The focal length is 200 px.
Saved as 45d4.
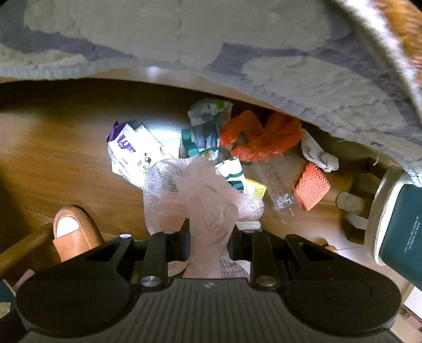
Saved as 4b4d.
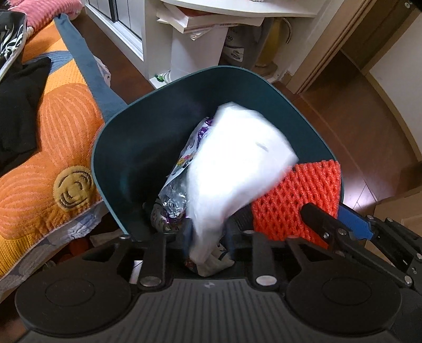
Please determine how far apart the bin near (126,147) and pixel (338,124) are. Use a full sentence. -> The straight-line distance between the bin near (126,147) and pixel (338,124) is 101.8 centimetres.
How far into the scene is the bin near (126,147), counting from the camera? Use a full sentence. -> The camera's distance to the bin near (126,147) comes out to 21.2 centimetres.
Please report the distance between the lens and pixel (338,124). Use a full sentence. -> The estimated depth of pixel (338,124) from the camera is 84.1 centimetres.
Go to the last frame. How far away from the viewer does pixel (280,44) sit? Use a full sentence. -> The z-distance from the camera to pixel (280,44) is 65.6 centimetres.
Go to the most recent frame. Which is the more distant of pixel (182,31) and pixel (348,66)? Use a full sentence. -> Comparing pixel (182,31) with pixel (348,66), the object at greater depth is pixel (348,66).
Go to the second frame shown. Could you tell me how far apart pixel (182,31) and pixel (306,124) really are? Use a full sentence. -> The estimated distance from pixel (306,124) to pixel (182,31) is 40.3 centimetres.
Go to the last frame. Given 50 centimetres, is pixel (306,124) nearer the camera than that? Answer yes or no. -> yes
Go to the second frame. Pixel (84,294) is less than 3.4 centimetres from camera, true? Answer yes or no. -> no
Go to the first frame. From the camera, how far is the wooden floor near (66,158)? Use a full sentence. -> The wooden floor near (66,158) appears at a camera distance of 31.9 centimetres.
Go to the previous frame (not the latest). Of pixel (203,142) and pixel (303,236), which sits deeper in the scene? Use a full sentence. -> Comparing pixel (303,236) and pixel (203,142), the more distant object is pixel (303,236).
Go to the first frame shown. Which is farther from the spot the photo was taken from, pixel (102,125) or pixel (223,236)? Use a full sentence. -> As for pixel (102,125) and pixel (223,236), the farther away is pixel (102,125).
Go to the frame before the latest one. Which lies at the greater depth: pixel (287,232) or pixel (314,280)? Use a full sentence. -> Comparing pixel (287,232) with pixel (314,280), the object at greater depth is pixel (287,232).
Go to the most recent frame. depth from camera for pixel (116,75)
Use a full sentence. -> Seen from the camera, pixel (116,75) lies at a depth of 71.4 centimetres.
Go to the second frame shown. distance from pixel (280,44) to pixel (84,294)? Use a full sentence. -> The actual distance between pixel (280,44) and pixel (84,294) is close to 91.0 centimetres.
